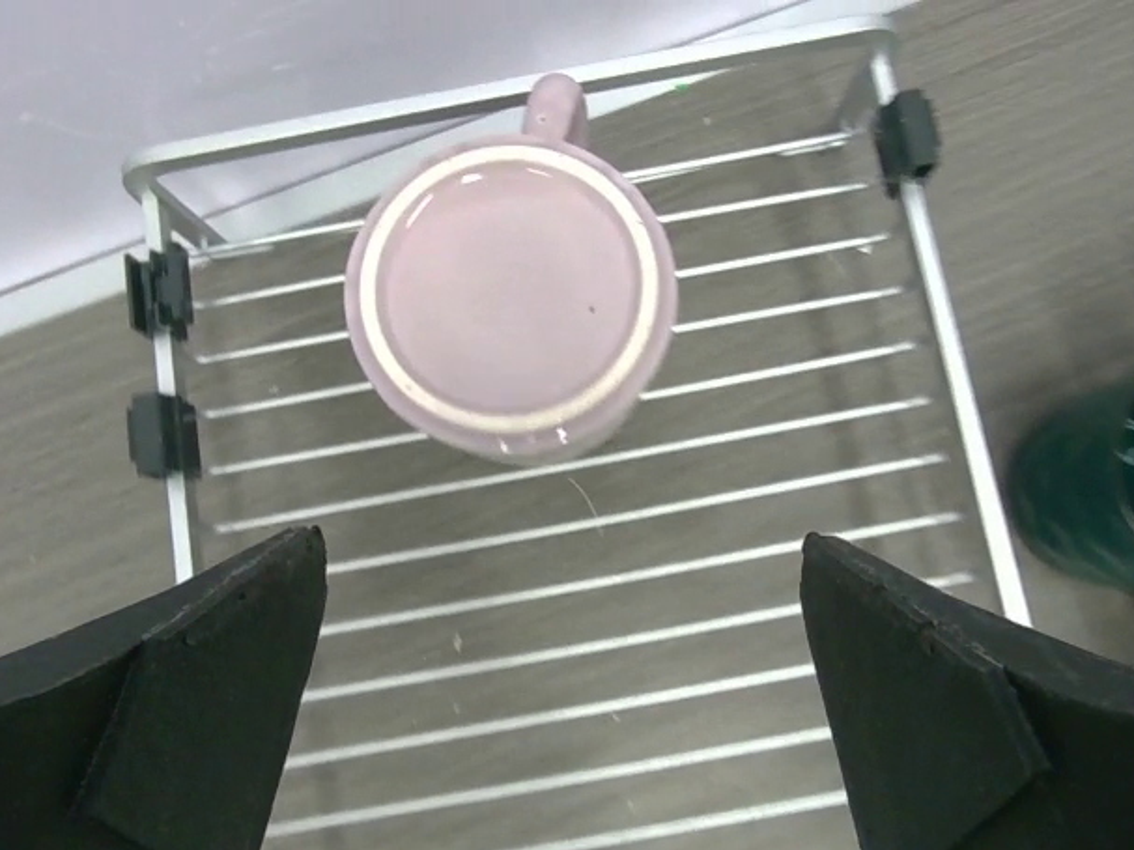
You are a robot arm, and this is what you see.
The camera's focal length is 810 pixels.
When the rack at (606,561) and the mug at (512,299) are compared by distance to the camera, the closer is the mug.
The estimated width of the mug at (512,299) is 9.9 centimetres.
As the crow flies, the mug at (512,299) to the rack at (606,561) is 15.1 centimetres.
